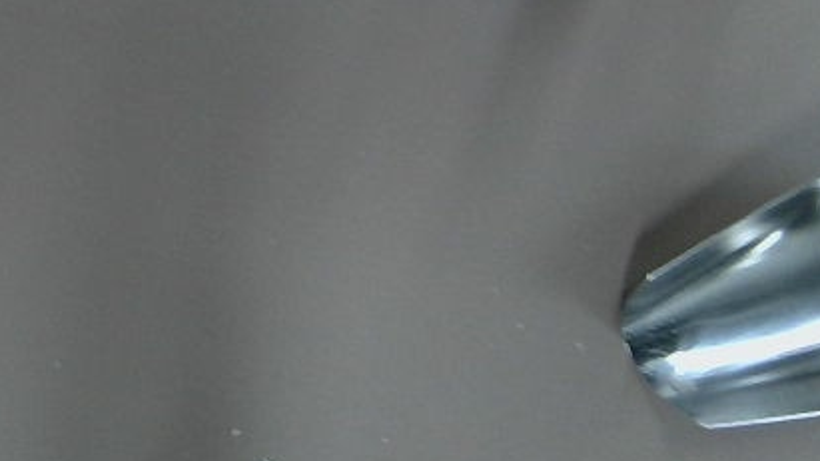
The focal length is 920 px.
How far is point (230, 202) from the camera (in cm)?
39.8
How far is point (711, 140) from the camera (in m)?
0.399
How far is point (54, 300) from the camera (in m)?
0.397
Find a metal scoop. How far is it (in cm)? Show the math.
Position in the image: (801, 314)
Endpoints: (774, 201), (801, 416)
Size in pixels = sqrt((801 - 774)^2 + (416 - 201)^2) = 217 px
Actual size ≈ 9.1 cm
Depth = focal length * actual size / size in pixels = 920 * 9.1 / 217 = 38.6 cm
